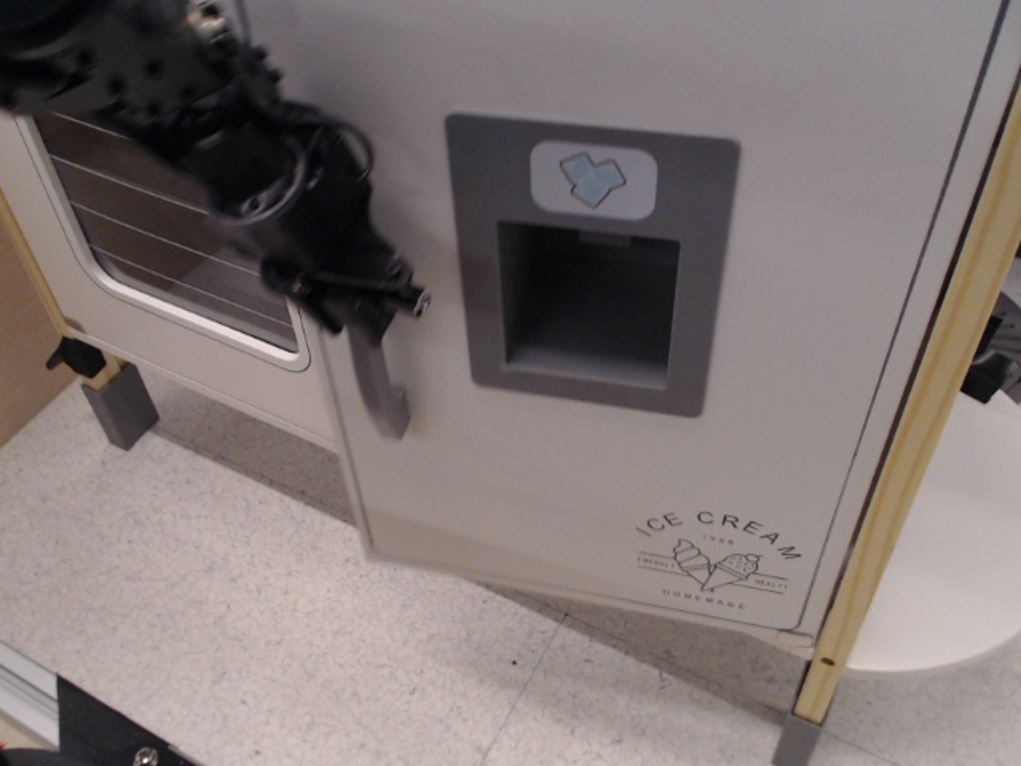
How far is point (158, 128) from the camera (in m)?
0.34
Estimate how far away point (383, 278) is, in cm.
38.0
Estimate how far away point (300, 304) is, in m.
0.43
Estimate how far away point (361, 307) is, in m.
0.41
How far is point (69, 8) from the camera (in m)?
0.22
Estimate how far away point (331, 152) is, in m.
0.37
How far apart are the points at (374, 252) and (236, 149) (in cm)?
7.3
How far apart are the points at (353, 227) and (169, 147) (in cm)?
8.6
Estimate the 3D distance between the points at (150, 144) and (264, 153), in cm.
3.7
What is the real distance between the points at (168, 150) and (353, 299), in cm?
9.4
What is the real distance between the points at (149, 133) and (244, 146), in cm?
3.2
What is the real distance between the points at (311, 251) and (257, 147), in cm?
5.7
